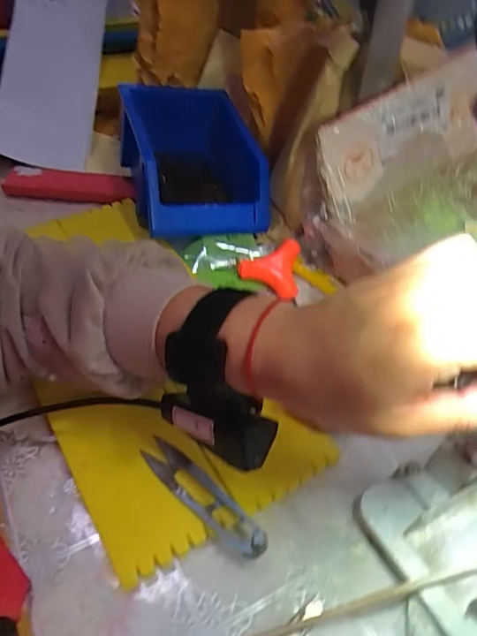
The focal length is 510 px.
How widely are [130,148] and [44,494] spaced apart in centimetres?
34.7

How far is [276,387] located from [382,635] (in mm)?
161

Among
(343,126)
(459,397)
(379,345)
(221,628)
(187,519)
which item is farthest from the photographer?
(343,126)

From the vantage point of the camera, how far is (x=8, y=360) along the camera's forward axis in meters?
0.339

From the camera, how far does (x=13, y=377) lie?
355 mm

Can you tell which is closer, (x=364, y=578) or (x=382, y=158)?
(x=364, y=578)

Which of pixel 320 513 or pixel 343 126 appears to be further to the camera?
pixel 343 126

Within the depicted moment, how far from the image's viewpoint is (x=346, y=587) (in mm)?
303

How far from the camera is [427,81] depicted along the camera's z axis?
1.348ft

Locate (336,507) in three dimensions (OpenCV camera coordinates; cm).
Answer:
(6.6, 12.7, 33.9)

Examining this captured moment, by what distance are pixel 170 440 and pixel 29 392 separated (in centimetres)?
11.8

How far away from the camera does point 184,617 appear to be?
0.949ft

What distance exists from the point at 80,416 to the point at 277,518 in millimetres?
153

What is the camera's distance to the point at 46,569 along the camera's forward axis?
1.004 feet

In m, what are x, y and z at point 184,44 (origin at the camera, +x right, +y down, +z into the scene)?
(-0.062, -0.311, 0.575)

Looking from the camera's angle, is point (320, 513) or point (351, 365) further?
point (320, 513)

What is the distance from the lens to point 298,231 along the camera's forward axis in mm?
500

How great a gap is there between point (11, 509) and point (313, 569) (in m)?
0.198

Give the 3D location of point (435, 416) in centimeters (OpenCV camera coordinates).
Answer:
(8.6, 4.3, 22.0)

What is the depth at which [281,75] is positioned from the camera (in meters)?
0.503

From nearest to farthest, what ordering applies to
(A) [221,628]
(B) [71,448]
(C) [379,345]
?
(C) [379,345] < (A) [221,628] < (B) [71,448]

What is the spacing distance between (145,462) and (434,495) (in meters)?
0.187

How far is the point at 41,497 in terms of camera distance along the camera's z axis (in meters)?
0.334
